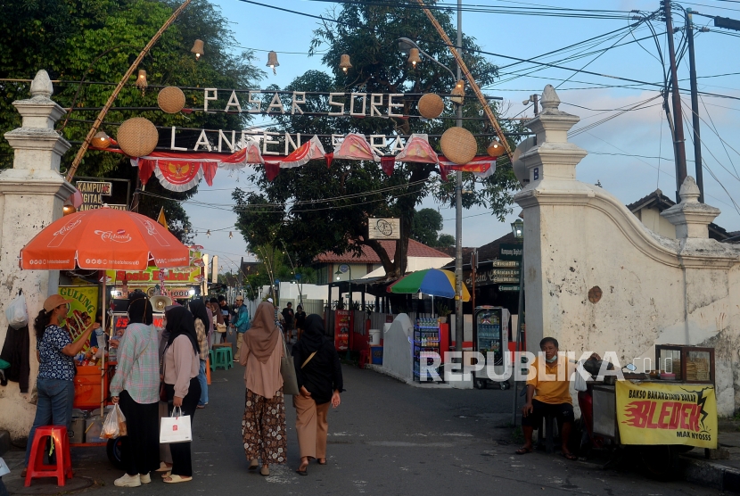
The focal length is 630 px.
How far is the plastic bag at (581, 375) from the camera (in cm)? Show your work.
Opposite edges: (582, 361), (577, 390)
Actual span ≈ 35.5 cm
Span in pixels = √((582 − 577)² + (390 − 361)²) = 29 px
Distance = focal length × actual span / span in pixels = 630 × 35.5 / 29 = 771.2 cm
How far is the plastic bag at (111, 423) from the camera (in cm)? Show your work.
Opposite edges: (114, 404), (114, 438)
Actual span ≈ 32.8 cm
Span in pixels = 438 − 404 = 34 px
Distance = focal length × actual span / span in pixels = 630 × 32.8 / 34 = 607.8 cm
